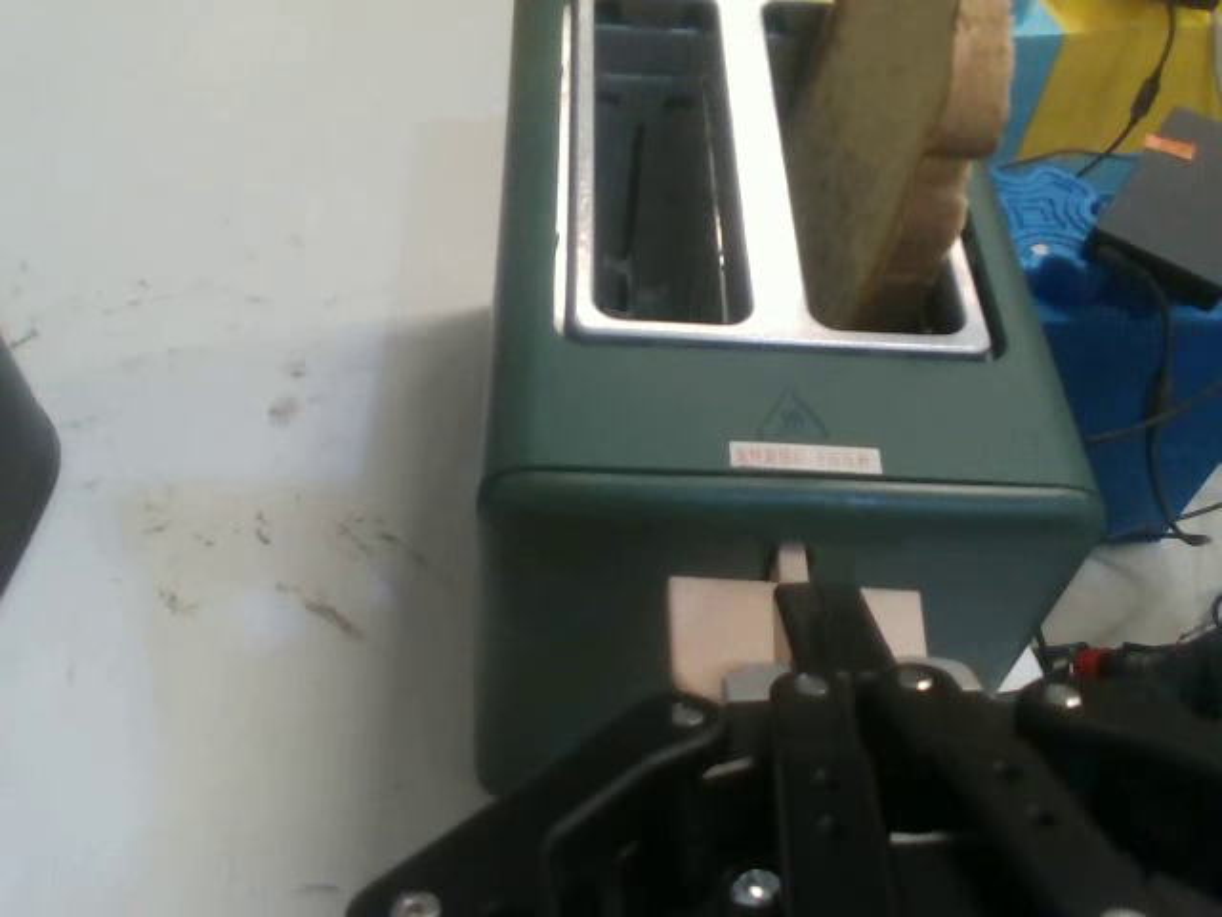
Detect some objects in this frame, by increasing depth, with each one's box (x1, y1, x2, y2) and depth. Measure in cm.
- green toaster: [477, 0, 1102, 791], 23.6 cm
- bread slice: [785, 0, 1014, 331], 27.5 cm
- blue plastic box: [993, 162, 1222, 537], 83.9 cm

